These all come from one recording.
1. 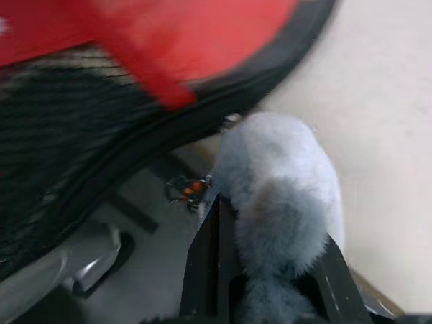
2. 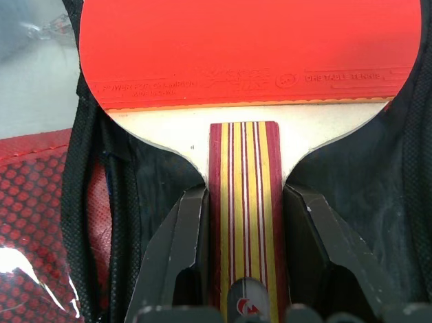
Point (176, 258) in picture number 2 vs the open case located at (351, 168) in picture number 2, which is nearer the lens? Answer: point (176, 258) in picture number 2
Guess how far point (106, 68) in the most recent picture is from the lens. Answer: 10 centimeters
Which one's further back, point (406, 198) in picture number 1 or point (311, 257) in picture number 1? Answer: point (406, 198) in picture number 1
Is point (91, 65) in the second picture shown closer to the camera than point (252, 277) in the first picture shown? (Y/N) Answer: N
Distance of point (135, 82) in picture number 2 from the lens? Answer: 10 centimeters
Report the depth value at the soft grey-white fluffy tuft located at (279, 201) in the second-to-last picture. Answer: 6 centimeters
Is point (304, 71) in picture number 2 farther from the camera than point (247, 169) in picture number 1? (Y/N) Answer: Y
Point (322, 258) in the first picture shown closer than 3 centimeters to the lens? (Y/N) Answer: N
